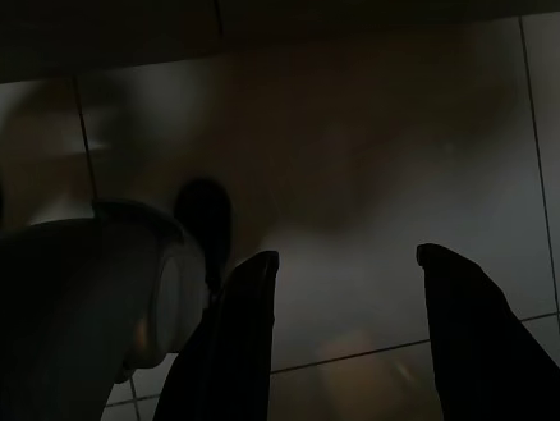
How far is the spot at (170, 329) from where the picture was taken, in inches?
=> 11.8
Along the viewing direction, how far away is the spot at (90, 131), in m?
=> 0.589
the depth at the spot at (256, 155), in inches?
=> 23.7
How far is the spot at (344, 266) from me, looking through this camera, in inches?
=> 24.7
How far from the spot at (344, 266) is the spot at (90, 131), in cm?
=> 33.4
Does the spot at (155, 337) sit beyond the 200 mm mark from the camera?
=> Yes
